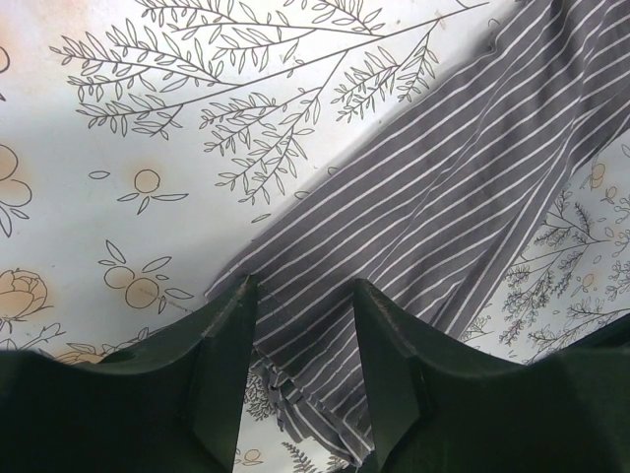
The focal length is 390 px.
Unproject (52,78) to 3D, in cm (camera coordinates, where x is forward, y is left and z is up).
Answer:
(11.3, 7.5, 4.8)

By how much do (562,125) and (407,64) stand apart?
7.7 cm

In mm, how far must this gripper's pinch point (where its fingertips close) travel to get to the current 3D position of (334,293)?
16

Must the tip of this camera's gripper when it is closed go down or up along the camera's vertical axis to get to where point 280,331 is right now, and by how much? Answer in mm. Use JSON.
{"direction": "down", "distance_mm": 20}

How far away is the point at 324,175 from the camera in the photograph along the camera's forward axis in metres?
0.152

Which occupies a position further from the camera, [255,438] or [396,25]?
[255,438]

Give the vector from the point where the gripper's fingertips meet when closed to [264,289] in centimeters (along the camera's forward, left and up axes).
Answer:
(0.4, 1.6, -0.2)

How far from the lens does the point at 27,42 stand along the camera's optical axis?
10.8 cm

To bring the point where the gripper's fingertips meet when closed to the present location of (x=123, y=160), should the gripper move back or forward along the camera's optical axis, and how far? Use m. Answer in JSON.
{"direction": "back", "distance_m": 0.023}

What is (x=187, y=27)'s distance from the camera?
12.0cm

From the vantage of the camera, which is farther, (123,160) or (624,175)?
(624,175)

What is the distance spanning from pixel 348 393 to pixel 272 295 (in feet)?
0.207

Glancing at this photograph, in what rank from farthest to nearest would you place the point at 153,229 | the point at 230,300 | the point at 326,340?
1. the point at 326,340
2. the point at 153,229
3. the point at 230,300

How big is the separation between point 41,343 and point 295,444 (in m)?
0.126

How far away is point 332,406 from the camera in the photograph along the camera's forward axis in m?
0.177

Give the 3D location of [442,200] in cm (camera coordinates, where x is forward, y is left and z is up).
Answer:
(16.5, -5.8, 1.7)

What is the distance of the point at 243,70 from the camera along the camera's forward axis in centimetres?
13.0

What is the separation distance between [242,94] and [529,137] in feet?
0.402

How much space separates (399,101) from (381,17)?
31mm

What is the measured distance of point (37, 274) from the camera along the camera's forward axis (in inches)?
5.06

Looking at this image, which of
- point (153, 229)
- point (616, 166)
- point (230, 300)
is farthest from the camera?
point (616, 166)

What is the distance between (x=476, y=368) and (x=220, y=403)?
0.188 ft

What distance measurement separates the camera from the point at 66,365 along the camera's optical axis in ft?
0.128

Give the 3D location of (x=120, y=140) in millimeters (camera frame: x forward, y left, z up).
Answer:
(124, 60, 32)

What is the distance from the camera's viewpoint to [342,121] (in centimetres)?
14.7

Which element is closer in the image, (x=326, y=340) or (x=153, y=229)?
(x=153, y=229)

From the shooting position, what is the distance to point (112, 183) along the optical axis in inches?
5.02
